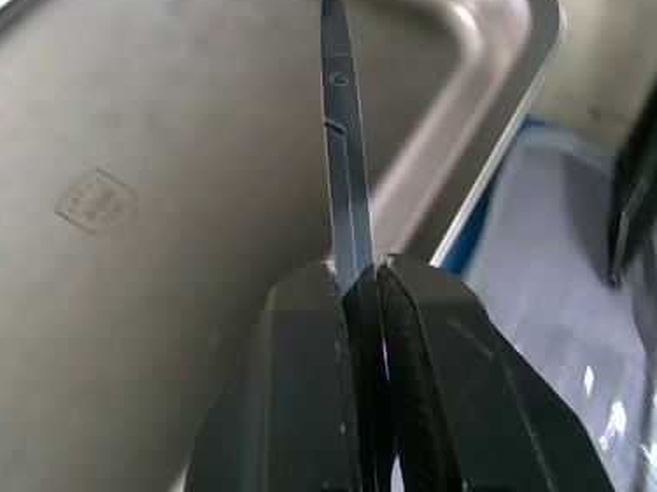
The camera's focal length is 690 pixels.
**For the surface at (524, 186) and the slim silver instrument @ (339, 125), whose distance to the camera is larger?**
The surface at (524, 186).

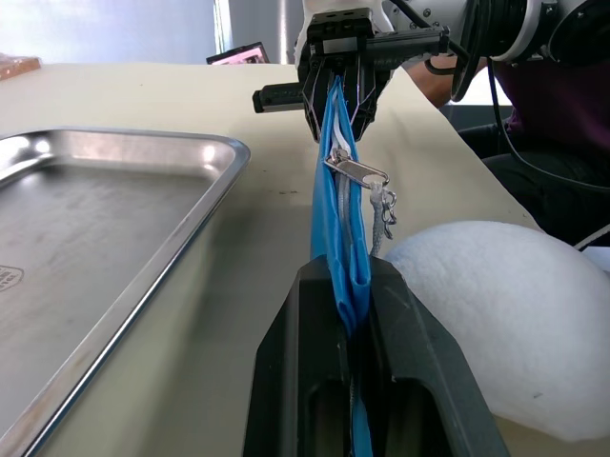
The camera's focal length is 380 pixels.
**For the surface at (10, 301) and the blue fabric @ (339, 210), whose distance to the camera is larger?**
The surface at (10, 301).

